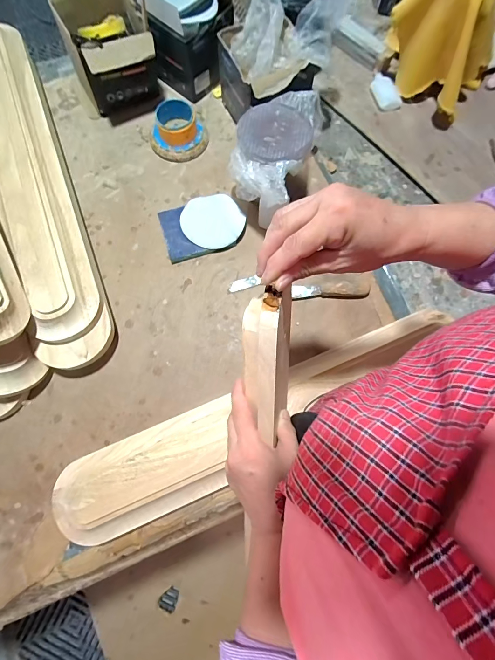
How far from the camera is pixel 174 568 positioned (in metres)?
1.04

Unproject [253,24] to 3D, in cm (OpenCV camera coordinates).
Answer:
(1.0, -51.8, 55.5)

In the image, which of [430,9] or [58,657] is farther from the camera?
[58,657]

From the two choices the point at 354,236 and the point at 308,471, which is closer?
the point at 308,471

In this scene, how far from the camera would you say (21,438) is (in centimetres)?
48.9

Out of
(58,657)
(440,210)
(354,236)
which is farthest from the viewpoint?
(58,657)

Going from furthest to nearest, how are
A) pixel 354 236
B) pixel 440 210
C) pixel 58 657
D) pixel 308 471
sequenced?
pixel 58 657 > pixel 440 210 > pixel 354 236 > pixel 308 471

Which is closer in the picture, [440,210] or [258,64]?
[440,210]

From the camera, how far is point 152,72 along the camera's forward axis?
0.66 m

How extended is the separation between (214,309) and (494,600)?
481 mm

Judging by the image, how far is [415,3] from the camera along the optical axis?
548mm

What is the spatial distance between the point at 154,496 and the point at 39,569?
198 mm

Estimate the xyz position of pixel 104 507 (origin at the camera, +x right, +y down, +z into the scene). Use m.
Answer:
(-0.201, 0.250, 0.431)

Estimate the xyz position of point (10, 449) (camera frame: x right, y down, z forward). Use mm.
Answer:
(-369, 188, 485)

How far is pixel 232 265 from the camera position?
561 mm

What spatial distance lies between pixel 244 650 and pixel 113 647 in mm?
1161

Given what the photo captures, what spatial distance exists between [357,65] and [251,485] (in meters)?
0.83

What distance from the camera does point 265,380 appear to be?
0.29 metres

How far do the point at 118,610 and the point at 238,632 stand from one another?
1079 mm

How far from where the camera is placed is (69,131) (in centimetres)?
64.3

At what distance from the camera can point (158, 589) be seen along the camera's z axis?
1.01 m

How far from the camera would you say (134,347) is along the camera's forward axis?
0.53 meters

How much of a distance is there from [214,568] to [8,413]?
937mm
